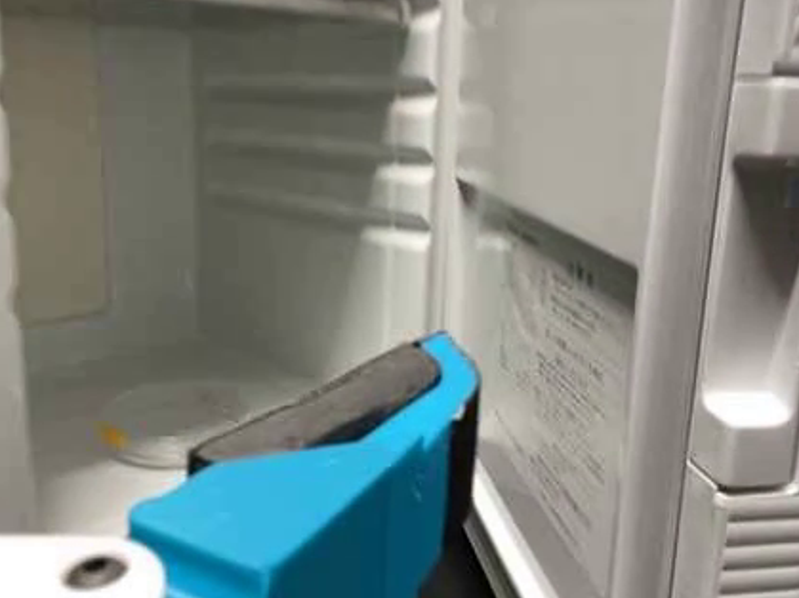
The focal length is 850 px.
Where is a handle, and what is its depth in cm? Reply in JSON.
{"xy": [786, 120], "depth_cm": 18.6}
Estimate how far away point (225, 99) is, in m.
0.68
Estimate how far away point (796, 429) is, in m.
0.21
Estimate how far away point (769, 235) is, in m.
0.20
